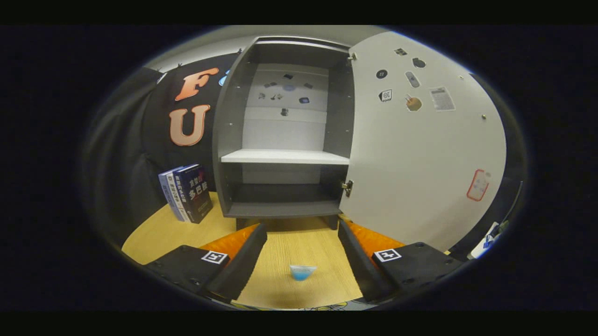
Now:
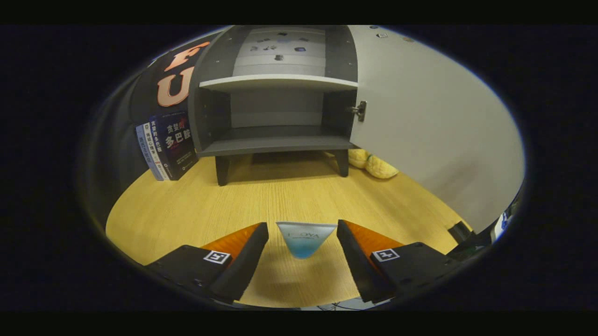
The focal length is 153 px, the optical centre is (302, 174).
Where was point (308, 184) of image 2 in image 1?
[305, 240]
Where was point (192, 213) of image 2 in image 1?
hidden
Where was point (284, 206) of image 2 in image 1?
[287, 256]
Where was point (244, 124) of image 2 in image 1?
[254, 180]
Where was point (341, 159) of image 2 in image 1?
[332, 220]
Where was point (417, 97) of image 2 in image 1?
[389, 187]
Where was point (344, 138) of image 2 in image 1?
[335, 205]
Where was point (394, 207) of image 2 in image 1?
hidden
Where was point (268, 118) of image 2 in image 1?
[275, 176]
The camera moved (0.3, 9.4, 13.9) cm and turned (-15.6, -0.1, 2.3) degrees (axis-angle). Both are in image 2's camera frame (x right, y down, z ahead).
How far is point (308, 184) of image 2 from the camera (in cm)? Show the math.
Match in image 1: (305, 240)
Lens distortion: too large to triangulate
Depth ~ 40.8 cm
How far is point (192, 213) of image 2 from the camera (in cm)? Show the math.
Match in image 1: hidden, so can't triangulate
Depth ~ 27.4 cm
